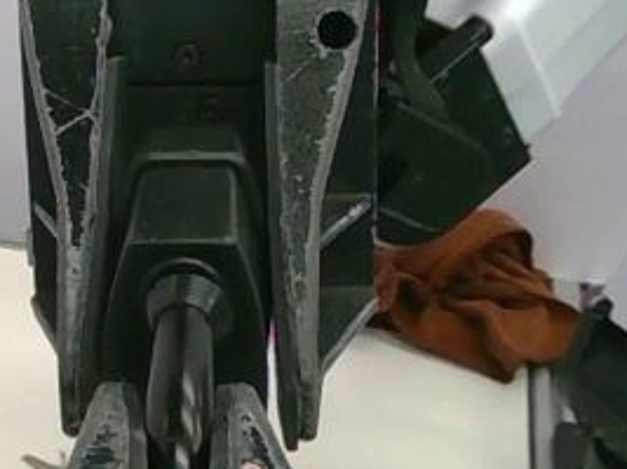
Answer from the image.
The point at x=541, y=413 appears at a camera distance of 70.2 centimetres.
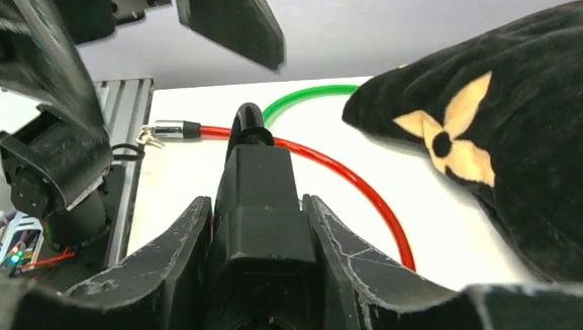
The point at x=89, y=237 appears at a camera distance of 43.7 centimetres.
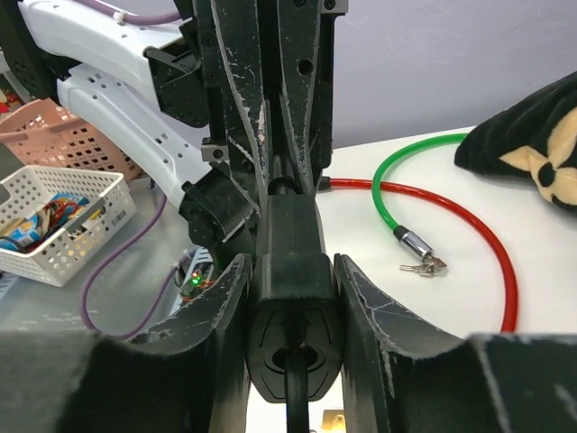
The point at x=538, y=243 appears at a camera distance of 45.3 centimetres.
